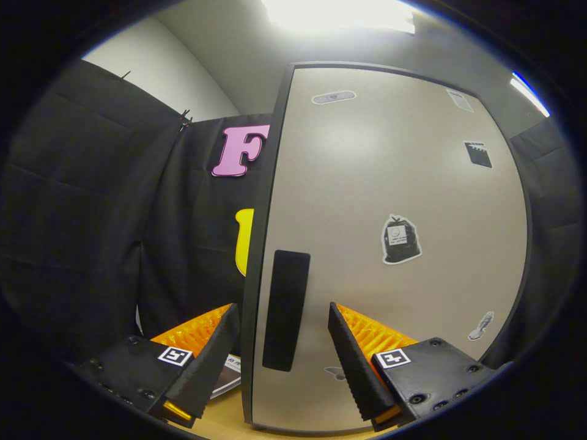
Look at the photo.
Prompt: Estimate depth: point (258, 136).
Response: Approximately 87.6 centimetres.

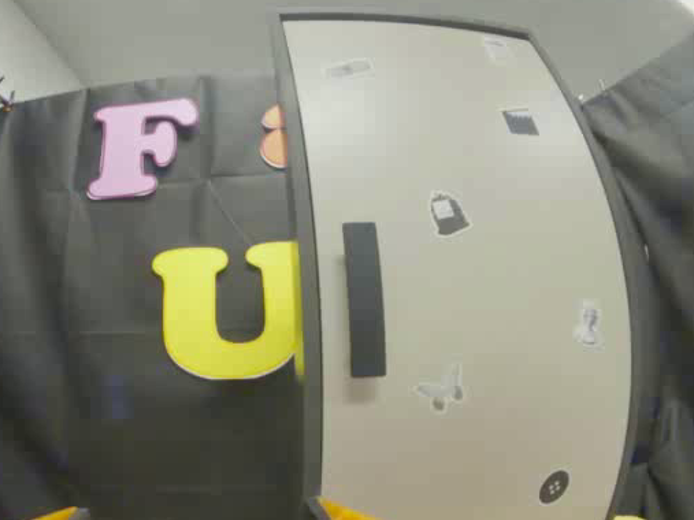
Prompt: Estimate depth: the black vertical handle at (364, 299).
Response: Approximately 38.6 centimetres.

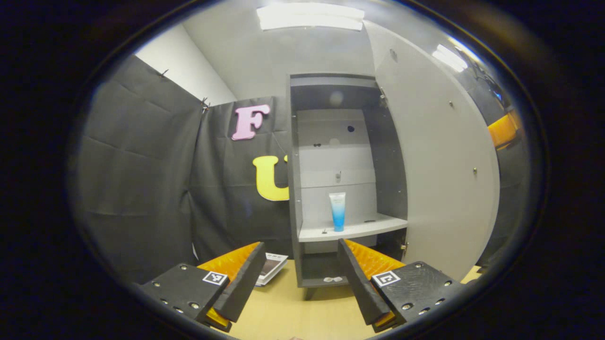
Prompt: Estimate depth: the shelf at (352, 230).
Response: Approximately 41.9 centimetres.

